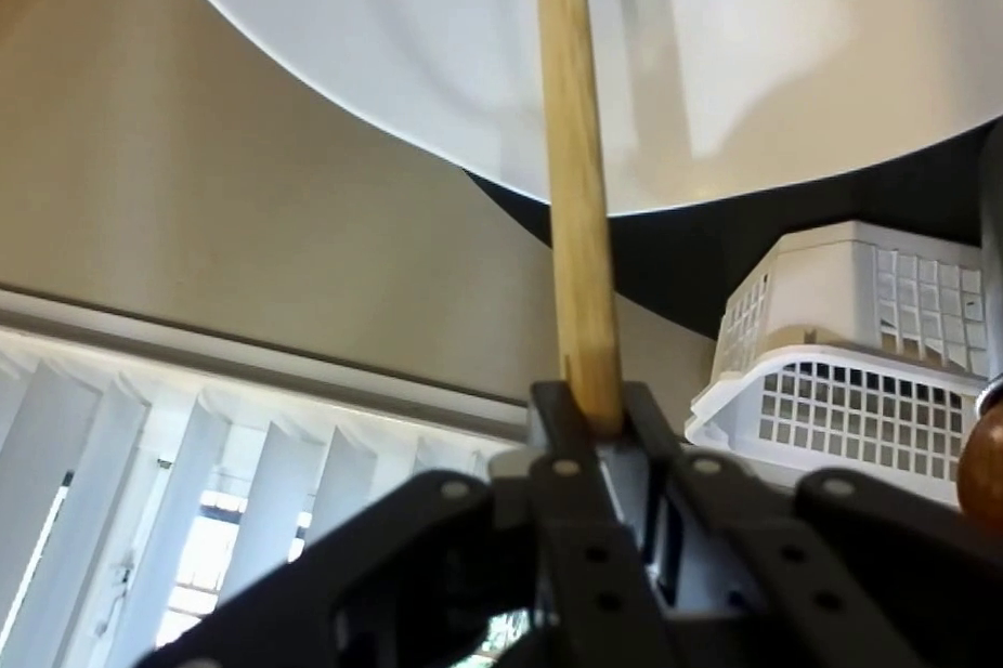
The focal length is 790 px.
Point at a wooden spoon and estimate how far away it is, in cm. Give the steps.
Pixel: (582, 222)
Edge pixels: (550, 208), (605, 203)
Size in the image = √((605 − 550)² + (208 − 203)²) = 55 px
Physical size ≈ 1.1 cm
Distance from the camera = focal length × physical size / size in the image = 790 × 1.1 / 55 = 15.8 cm
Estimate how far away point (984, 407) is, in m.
0.38
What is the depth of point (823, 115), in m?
0.27
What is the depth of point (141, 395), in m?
0.77
